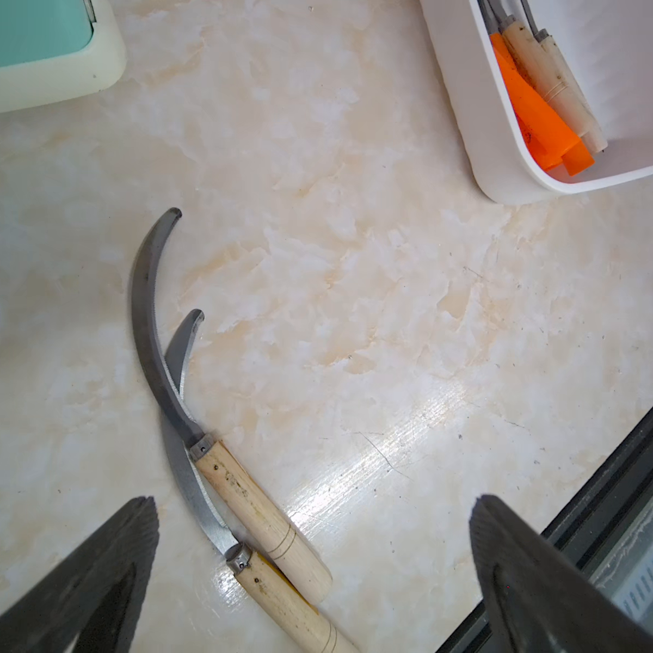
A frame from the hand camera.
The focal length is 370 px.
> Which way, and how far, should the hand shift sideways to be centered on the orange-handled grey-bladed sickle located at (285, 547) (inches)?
Left 0.6 in.
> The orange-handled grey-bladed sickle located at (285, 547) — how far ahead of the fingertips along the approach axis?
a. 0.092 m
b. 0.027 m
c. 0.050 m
a
